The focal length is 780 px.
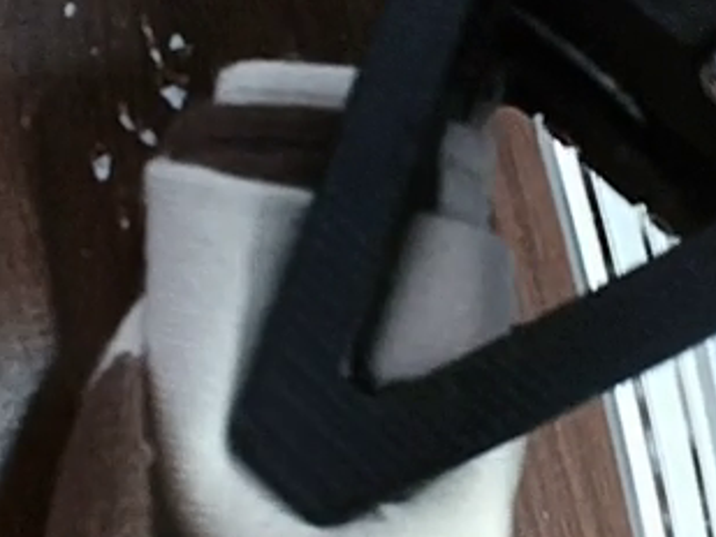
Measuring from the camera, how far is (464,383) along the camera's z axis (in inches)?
2.85

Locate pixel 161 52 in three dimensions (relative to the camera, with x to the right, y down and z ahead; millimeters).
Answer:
(-29, -31, 108)

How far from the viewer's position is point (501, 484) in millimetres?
82

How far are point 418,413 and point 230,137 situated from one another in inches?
1.47

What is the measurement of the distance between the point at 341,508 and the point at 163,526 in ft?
0.070

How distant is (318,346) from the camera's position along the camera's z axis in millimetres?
76

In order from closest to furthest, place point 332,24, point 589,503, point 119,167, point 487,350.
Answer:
point 487,350 < point 119,167 < point 332,24 < point 589,503

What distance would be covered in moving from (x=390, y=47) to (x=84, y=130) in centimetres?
4.5

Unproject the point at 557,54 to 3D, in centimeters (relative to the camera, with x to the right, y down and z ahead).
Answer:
(2.4, -2.6, 9.0)

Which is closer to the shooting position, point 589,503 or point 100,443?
point 100,443

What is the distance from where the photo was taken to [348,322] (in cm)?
7.5

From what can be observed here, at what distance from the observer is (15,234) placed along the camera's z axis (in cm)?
8.6

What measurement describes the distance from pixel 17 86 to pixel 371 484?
0.210 ft

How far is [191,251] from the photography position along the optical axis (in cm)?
8.2

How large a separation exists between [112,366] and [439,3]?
0.052 m

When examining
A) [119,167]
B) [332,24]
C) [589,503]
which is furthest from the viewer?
[589,503]

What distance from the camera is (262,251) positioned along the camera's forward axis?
3.16 inches

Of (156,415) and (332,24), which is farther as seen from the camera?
(332,24)

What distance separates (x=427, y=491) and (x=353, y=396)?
1.3cm

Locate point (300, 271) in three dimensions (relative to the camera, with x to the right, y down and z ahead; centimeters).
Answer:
(-0.6, 0.0, 7.7)

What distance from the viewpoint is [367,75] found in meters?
0.074

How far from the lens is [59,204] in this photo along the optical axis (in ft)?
0.299

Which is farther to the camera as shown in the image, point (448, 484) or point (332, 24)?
point (332, 24)
